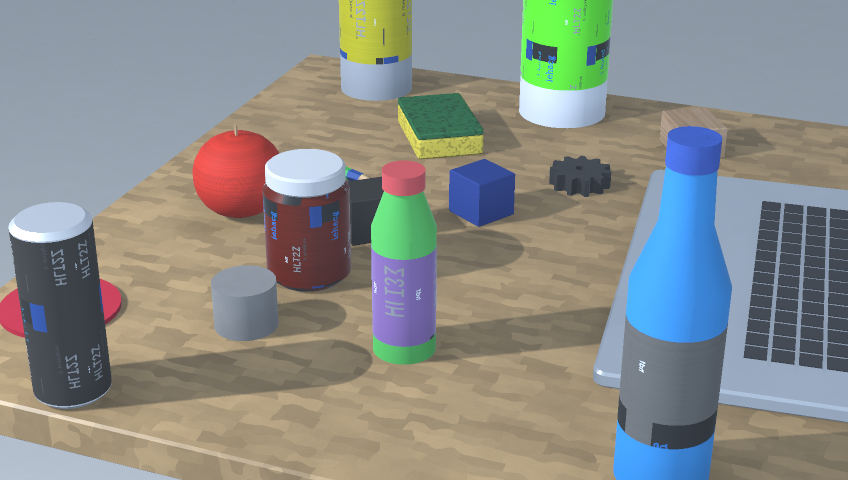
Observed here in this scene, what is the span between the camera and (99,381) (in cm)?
93.4

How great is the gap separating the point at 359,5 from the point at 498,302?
1.487 ft

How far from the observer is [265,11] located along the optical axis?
4735 mm

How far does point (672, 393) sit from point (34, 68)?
146.65 inches

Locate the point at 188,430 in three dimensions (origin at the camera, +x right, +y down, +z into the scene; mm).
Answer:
(-156, 126, 912)

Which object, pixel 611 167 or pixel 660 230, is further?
pixel 611 167

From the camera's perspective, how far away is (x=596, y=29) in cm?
133.5

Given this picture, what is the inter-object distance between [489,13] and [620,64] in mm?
633

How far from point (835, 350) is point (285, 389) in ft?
1.281

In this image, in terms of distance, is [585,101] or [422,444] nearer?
[422,444]

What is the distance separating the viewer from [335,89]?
4.813ft

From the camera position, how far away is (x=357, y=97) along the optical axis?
1.442 m

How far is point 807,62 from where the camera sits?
14.105 ft

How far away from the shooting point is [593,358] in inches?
39.10

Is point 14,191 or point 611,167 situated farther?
point 14,191

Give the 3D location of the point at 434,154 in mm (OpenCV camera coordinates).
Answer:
(10, -81, 1304)

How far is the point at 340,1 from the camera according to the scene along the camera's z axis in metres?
1.414
